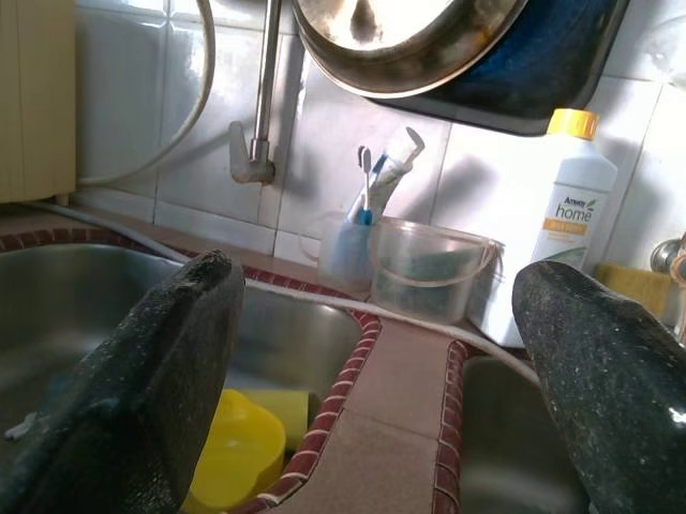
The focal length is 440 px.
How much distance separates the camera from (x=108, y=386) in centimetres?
5.5

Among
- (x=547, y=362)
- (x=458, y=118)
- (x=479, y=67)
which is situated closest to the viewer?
(x=547, y=362)

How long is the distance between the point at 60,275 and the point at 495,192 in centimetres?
51.6

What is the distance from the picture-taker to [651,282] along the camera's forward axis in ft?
1.427

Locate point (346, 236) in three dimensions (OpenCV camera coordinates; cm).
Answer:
(0.4, -1.5, 47.5)

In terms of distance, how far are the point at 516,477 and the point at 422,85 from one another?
0.409 m

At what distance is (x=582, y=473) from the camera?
0.076 m

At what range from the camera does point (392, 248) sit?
417mm

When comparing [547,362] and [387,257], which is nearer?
[547,362]

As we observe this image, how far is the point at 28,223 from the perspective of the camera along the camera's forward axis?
519mm

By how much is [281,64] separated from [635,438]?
539 millimetres

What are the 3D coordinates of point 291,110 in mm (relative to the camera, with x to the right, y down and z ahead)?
(-64, -171, 534)

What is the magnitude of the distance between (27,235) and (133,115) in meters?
0.211

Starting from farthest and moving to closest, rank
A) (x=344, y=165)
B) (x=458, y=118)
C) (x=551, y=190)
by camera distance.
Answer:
(x=344, y=165)
(x=458, y=118)
(x=551, y=190)

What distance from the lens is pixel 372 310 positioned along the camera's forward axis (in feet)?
1.436

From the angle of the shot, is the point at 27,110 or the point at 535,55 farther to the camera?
the point at 27,110

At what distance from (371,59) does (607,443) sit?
0.420m

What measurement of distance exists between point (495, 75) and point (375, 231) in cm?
19.0

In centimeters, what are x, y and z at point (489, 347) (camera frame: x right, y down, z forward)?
(13.9, 9.3, 41.0)

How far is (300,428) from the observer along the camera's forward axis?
17.27 inches

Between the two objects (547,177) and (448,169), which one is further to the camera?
(448,169)

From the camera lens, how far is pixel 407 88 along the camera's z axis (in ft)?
1.457

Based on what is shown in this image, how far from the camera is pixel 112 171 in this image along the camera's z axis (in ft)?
2.032
